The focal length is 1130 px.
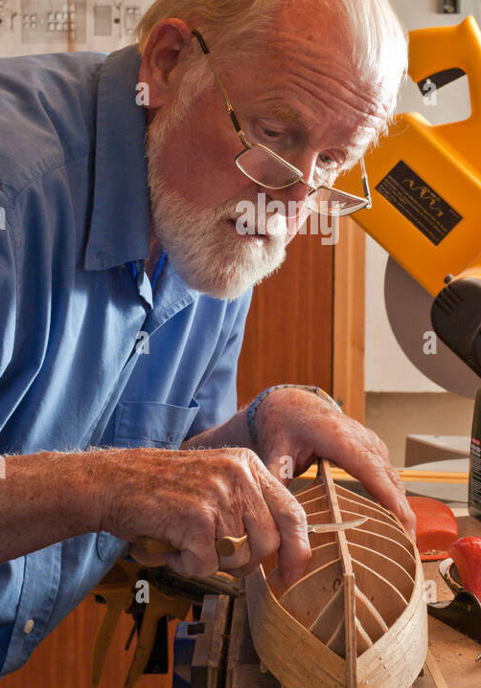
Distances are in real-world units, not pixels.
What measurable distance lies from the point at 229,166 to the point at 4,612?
1.85 ft

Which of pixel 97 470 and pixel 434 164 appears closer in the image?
pixel 97 470

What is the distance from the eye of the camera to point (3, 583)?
1.30 m

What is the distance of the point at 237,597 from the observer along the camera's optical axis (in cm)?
132

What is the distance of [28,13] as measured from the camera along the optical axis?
2733mm

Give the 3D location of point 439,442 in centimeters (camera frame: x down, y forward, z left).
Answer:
(20, 232, -41)

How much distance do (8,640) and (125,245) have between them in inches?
18.5

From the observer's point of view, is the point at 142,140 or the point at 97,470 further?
the point at 142,140

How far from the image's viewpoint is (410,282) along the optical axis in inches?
80.2

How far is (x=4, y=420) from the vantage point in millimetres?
1229

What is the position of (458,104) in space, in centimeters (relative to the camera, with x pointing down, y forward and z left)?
(-67, 312, -61)

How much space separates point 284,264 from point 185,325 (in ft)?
3.98

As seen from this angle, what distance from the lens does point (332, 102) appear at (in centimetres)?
127

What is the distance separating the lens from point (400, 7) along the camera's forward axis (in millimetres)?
3141

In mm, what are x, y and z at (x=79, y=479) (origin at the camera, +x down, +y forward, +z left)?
(122, 1042, 145)

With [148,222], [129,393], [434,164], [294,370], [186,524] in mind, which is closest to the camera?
[186,524]

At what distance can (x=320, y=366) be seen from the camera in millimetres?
2771

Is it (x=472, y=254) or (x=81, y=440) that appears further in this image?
(x=472, y=254)

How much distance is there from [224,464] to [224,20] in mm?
542

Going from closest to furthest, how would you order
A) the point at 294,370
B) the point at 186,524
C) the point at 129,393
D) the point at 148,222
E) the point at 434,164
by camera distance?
the point at 186,524 < the point at 148,222 < the point at 129,393 < the point at 434,164 < the point at 294,370

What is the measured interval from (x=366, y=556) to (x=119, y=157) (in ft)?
1.70

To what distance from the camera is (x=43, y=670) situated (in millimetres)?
2742

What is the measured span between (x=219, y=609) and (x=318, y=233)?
1.52 metres
